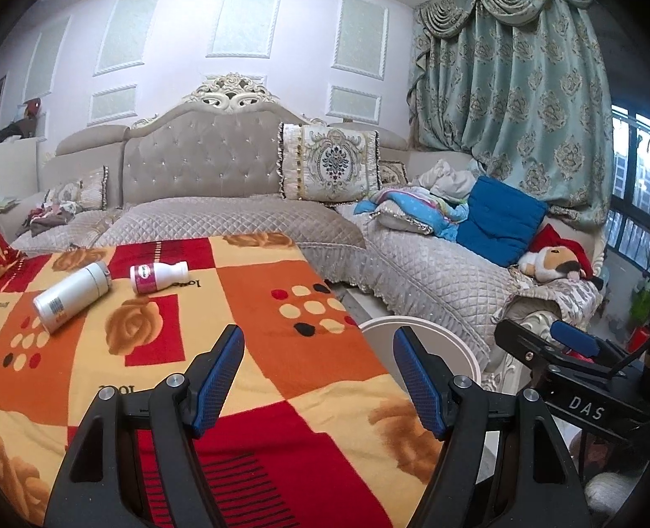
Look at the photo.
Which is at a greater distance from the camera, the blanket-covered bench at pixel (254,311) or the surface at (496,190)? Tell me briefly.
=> the surface at (496,190)
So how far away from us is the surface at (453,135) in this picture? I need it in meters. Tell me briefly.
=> Estimated at 1.561 meters.
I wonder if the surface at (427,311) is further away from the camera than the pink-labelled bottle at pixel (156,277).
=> Yes.
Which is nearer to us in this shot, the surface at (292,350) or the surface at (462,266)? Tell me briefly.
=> The nearer one is the surface at (292,350).
